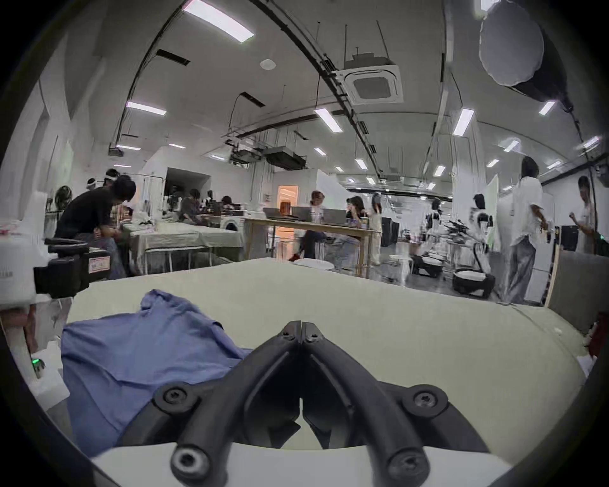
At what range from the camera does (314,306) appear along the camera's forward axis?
57.8cm

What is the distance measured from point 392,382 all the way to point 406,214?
8838mm

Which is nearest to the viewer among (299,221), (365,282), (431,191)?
(365,282)

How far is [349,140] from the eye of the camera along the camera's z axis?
7214 millimetres

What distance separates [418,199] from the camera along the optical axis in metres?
7.20

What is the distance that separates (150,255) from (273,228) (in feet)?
6.56

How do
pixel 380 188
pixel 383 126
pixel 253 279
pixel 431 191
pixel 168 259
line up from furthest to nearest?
pixel 380 188, pixel 431 191, pixel 383 126, pixel 168 259, pixel 253 279

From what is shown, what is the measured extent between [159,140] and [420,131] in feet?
32.97

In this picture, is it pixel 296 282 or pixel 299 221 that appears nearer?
pixel 296 282

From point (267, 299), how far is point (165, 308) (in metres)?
0.34

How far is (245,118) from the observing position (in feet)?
20.15

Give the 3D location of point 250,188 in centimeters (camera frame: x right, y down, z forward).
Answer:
(-248.6, -253.6, 775.1)

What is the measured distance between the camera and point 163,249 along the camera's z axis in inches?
47.40

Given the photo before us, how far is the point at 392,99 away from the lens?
233.1 centimetres

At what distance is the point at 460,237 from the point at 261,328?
3.83 m

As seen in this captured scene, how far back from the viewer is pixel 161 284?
543 millimetres

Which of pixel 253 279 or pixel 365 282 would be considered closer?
pixel 253 279

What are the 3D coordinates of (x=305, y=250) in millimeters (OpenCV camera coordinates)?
(15, 100, 2746)

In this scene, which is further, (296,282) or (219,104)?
(219,104)

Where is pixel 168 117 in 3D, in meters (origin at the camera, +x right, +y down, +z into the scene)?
(-5.450, -5.073, 4.676)

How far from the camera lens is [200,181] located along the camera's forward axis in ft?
20.53

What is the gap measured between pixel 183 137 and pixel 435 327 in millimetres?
8629

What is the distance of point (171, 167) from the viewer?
4.90 meters
